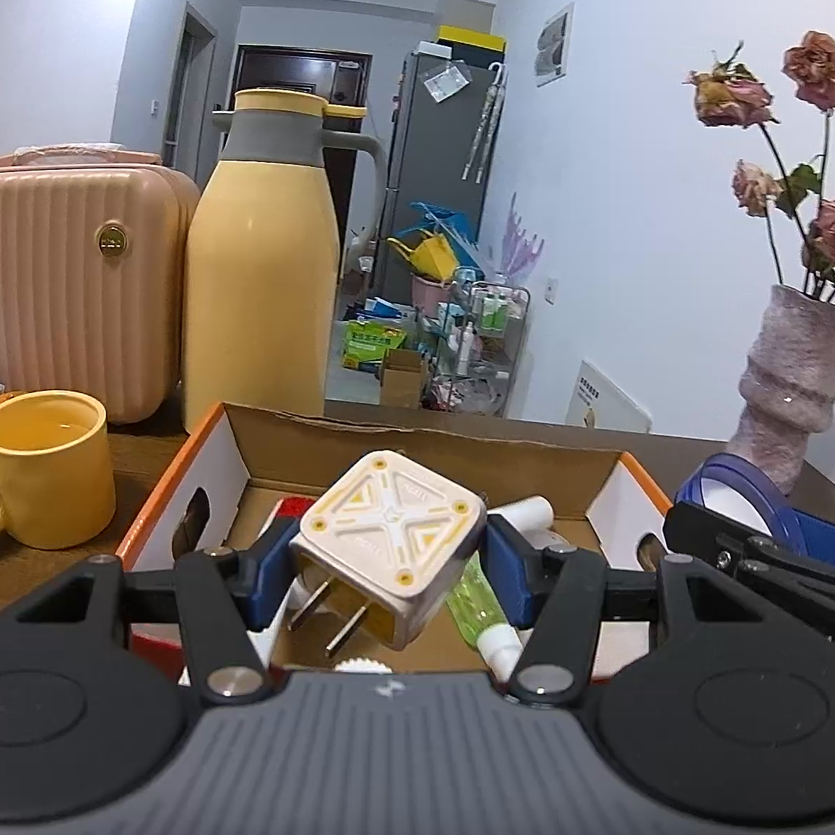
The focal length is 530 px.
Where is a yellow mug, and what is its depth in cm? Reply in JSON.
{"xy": [45, 465], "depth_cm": 27.0}
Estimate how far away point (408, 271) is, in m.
2.934
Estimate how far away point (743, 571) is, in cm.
10.9
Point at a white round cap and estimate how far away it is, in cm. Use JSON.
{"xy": [507, 644], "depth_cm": 26.2}
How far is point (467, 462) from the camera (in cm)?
40.5
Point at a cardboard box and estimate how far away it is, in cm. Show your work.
Pixel: (403, 366)
Edges: (380, 375), (424, 380)
Size in pixels = √((424 - 380)² + (380 - 375)²) = 44 px
True size ≈ 17.8 cm
Depth = focal length × true size / size in pixels = 530 × 17.8 / 44 = 214.4 cm
